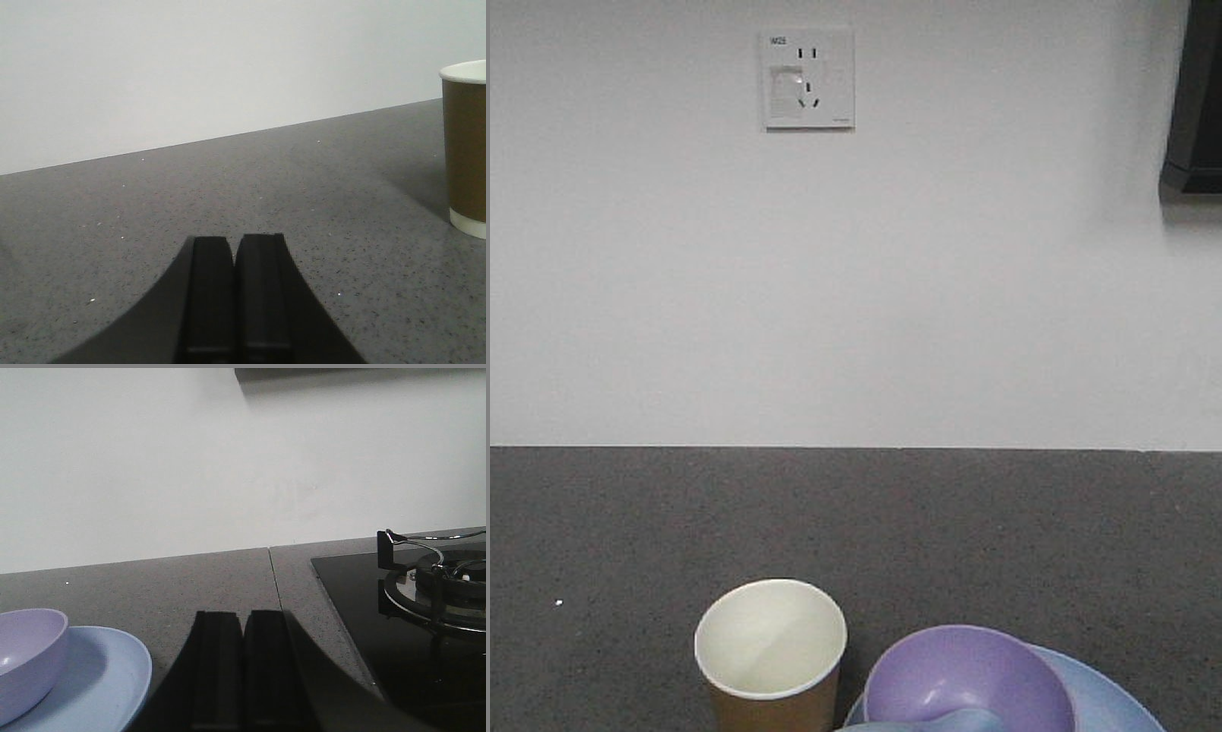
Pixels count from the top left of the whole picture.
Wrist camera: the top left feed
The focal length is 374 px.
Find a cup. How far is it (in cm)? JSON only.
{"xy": [465, 145], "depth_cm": 28.9}
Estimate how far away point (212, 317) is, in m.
0.079
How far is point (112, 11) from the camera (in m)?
0.596
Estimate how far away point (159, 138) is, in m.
0.676
